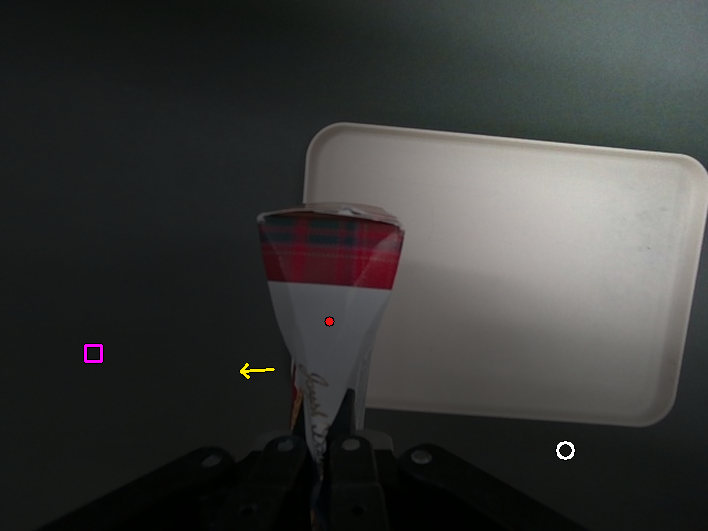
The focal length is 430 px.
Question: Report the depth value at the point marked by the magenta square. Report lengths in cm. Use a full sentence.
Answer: Relative to the camera, the point marked by the magenta square sits at a depth of 41.9 cm.

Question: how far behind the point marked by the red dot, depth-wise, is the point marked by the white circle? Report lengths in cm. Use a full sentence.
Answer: The front-to-back separation from the point marked by the red dot back to the point marked by the white circle is 30.4 cm.

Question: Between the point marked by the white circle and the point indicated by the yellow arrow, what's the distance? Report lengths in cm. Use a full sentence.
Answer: The point marked by the white circle and the point indicated by the yellow arrow sit about 33.8 cm from each other.

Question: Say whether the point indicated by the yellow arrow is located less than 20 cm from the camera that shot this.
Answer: no

